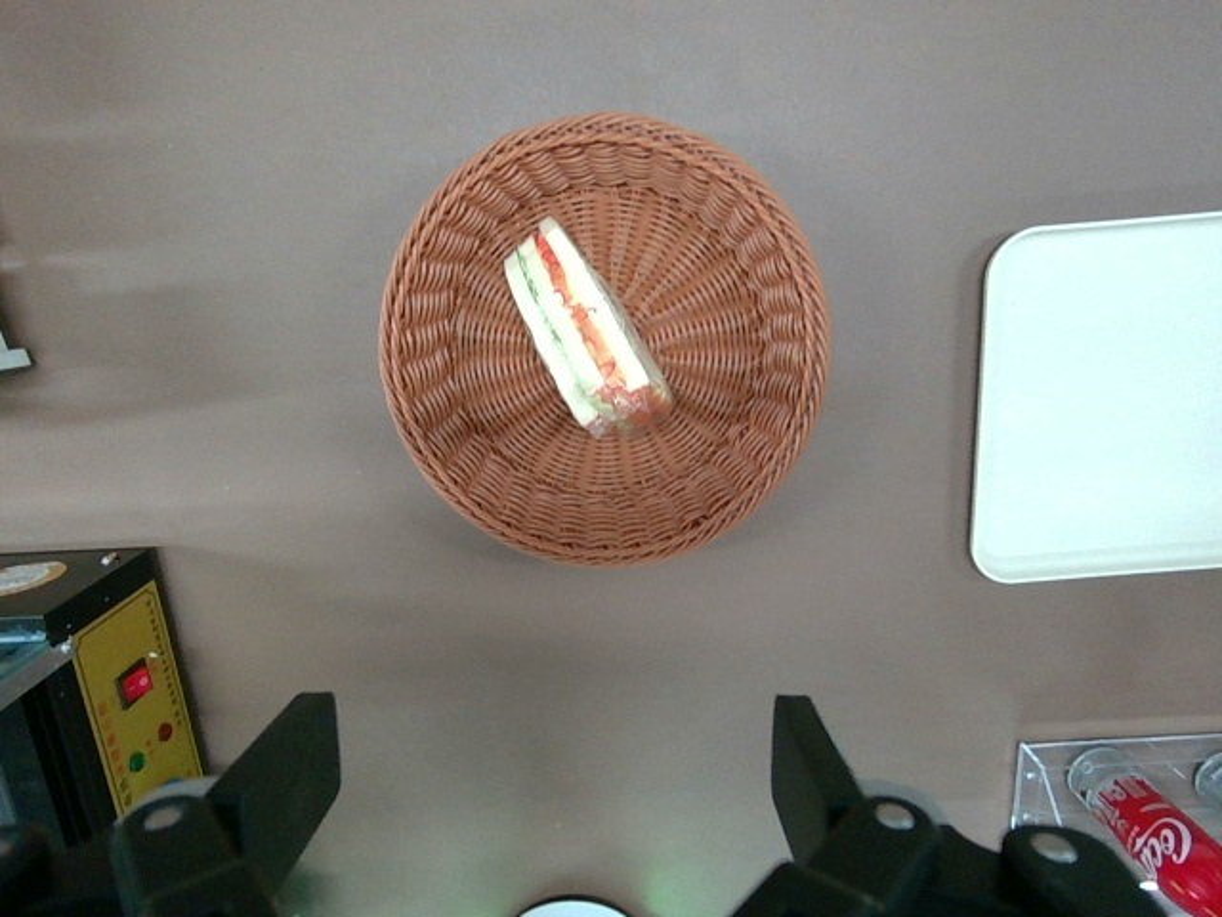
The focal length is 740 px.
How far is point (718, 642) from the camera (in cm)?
60.0
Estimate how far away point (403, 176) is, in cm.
50.4
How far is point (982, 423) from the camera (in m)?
0.543
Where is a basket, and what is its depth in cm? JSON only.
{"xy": [707, 258], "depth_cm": 50.4}
